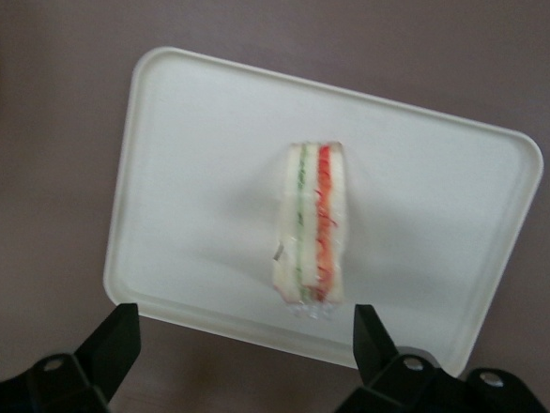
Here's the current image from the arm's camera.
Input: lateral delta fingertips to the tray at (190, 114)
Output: Something like 67 mm to the left.
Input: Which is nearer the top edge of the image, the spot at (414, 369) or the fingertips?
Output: The fingertips are nearer the top of the image than the spot at (414, 369).
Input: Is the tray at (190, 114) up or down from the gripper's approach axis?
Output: Move up.
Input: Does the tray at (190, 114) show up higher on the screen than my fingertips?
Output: Yes.
